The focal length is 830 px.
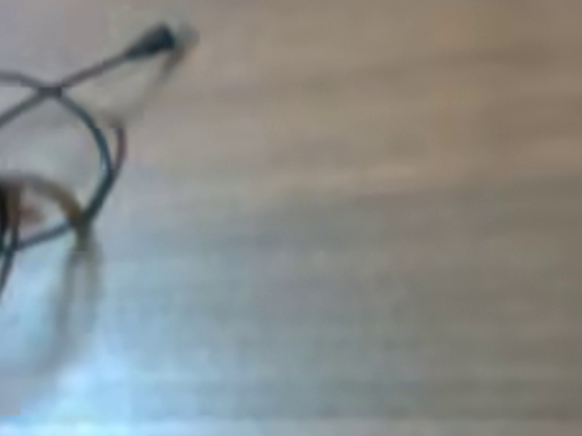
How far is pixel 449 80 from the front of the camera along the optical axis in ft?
1.038

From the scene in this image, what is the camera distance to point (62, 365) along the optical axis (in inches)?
13.15

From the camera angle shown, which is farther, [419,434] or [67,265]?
[67,265]

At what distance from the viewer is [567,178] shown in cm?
28.1

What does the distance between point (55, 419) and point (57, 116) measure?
138 mm

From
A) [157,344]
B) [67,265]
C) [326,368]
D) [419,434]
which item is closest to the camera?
[419,434]

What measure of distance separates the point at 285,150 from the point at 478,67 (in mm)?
82

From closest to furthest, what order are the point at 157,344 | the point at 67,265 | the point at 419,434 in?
1. the point at 419,434
2. the point at 157,344
3. the point at 67,265

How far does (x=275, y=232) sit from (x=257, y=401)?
0.064 metres

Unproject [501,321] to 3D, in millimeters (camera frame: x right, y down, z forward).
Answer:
(70, 35, 270)

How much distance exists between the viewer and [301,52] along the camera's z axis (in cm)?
35.1

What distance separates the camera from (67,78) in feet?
1.310

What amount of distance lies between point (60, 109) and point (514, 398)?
0.796 ft

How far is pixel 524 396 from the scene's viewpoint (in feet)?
0.845

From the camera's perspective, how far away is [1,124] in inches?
15.86

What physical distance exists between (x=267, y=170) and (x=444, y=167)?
7.2 cm

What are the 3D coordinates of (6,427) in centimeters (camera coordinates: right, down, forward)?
(-10.5, 7.9, 33.3)

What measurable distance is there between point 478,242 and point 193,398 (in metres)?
0.116

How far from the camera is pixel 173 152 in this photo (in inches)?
14.00

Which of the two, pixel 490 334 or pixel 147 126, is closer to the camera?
pixel 490 334

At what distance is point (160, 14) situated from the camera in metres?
0.393

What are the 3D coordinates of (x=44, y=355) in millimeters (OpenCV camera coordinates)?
(-93, 53, 339)
